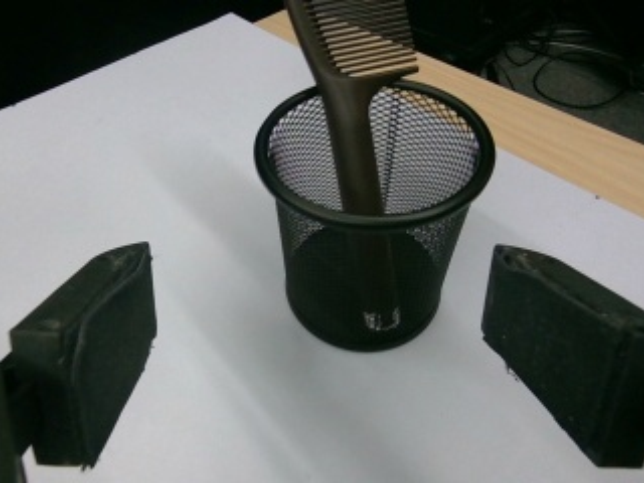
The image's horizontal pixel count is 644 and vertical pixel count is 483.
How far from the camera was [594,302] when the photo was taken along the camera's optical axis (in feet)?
0.243

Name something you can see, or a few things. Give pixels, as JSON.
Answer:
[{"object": "brown comb", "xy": [347, 89]}]

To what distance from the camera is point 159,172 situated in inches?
12.32

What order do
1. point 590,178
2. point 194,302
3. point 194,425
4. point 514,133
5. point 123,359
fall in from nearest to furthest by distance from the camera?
point 123,359
point 194,425
point 194,302
point 590,178
point 514,133

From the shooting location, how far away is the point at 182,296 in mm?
243

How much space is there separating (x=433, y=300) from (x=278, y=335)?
3.12 inches

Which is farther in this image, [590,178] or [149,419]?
[590,178]

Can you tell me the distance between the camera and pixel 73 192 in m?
0.303

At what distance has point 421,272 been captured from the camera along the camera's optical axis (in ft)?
0.601

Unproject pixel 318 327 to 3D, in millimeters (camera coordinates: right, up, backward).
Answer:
(-2, -43, -221)

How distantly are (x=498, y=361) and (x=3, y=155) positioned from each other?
384 millimetres

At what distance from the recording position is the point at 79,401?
0.061 m

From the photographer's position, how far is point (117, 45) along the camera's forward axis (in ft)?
2.177

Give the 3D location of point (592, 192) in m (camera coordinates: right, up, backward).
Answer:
(0.180, 0.033, -0.309)

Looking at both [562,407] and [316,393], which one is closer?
[562,407]

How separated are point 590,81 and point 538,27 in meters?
0.361

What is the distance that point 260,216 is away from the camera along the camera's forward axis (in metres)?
0.282

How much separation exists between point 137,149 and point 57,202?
72 mm
